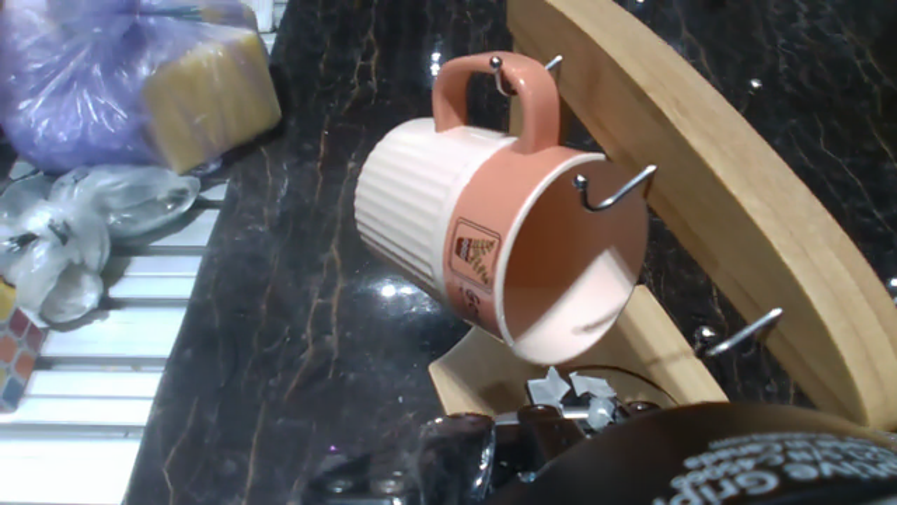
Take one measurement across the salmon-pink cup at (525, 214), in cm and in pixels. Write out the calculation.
Actual span: about 12.2 cm
Edges: (413, 121), (626, 299)
Span in pixels = sqrt((626 - 413)^2 + (299 - 121)^2) = 278 px
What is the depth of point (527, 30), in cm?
25.2
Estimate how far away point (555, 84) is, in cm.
22.8
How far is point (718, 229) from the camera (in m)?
0.180
